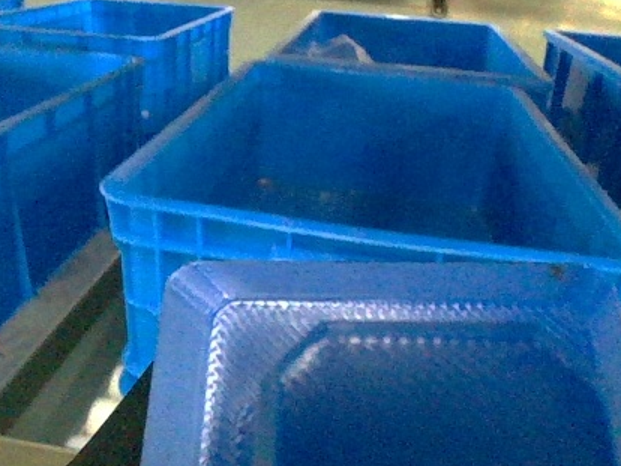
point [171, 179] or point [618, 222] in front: point [618, 222]
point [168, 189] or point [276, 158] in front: point [168, 189]
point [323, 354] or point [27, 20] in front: point [323, 354]
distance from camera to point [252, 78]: 27 in
